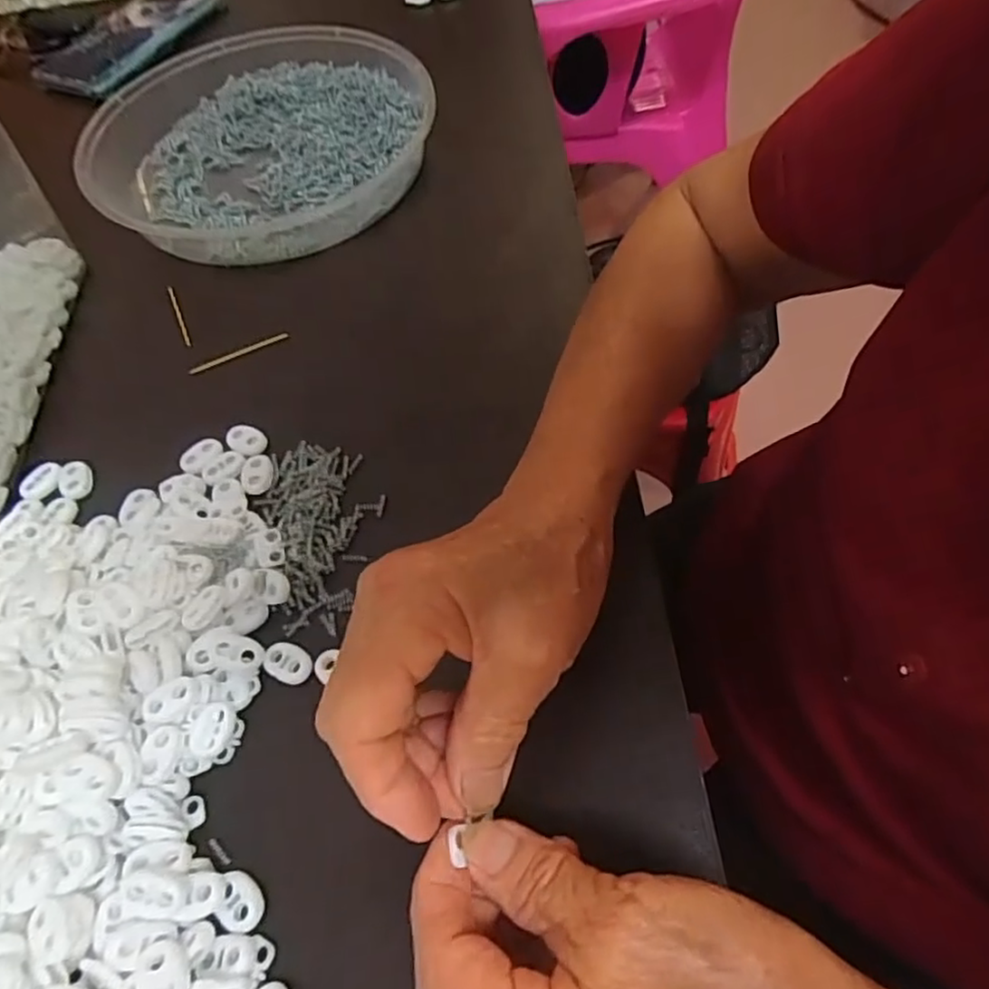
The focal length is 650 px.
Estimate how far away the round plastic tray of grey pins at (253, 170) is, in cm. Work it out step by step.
Edges: (75, 180), (437, 109)
Real span ≈ 25.6 cm
Span in the image = sqrt((437 - 75)^2 + (180 - 109)^2) = 369 px
Distance = focal length * real span / span in the image = 650 * 25.6 / 369 = 45.1 cm
